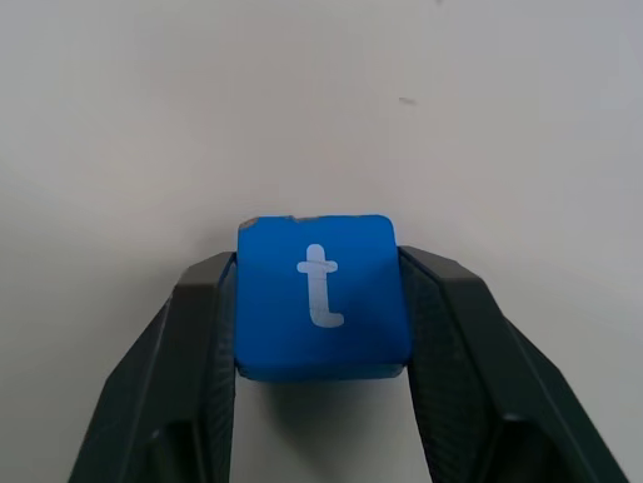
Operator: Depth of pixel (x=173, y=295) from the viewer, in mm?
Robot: around 73 mm
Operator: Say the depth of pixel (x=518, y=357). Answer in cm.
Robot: around 6.5 cm
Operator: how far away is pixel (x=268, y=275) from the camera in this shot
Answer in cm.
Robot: around 9.3 cm
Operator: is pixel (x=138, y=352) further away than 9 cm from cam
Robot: no
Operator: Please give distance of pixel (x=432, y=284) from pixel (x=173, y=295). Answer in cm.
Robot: around 4.0 cm
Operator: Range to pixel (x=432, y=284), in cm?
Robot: around 7.8 cm
